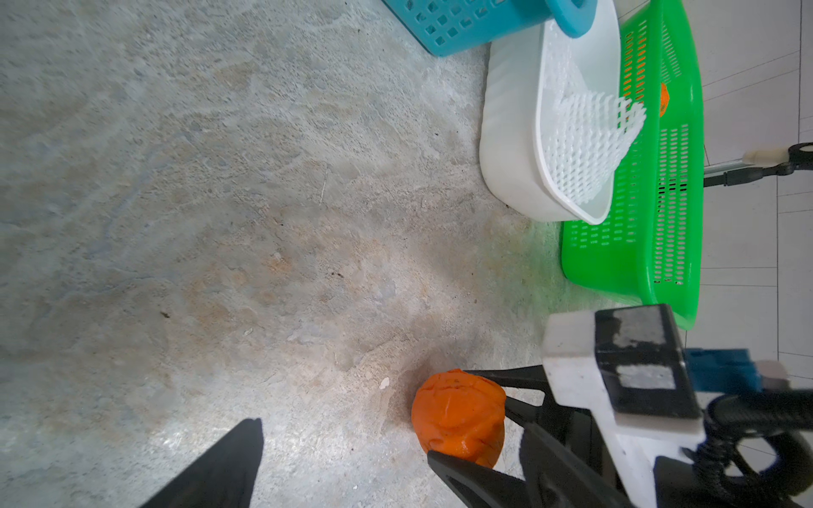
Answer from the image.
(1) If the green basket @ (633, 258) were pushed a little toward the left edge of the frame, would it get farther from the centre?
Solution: no
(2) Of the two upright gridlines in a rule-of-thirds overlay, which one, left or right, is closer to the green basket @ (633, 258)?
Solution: right
